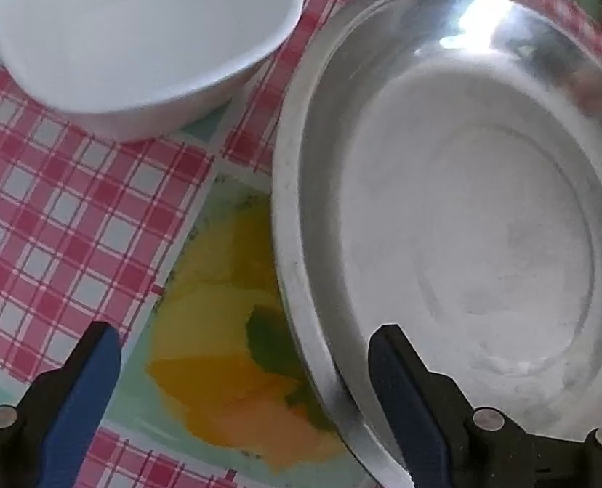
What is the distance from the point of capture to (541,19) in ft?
0.593

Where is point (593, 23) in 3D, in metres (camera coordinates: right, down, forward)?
(0.243, -0.166, 0.269)

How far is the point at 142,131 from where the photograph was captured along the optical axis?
0.157 metres

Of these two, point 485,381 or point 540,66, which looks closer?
point 485,381

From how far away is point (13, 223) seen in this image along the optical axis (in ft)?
0.519

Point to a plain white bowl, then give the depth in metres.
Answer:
(138,4), 0.183 metres

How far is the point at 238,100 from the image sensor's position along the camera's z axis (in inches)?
7.51

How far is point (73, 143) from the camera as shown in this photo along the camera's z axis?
16.9 cm

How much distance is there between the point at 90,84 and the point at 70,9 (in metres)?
0.039

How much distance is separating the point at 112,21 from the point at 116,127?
81mm

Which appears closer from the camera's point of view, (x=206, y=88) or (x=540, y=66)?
(x=206, y=88)

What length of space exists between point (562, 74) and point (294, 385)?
0.202m

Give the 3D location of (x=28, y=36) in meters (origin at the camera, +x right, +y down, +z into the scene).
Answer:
(-0.096, -0.074, 0.125)

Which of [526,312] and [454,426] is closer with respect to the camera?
[454,426]

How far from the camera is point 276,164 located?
0.126 m

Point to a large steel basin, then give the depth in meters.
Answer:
[486,207], 0.182 meters

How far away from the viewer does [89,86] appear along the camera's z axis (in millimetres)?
172

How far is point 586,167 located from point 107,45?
0.824ft

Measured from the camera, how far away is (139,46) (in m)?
0.180
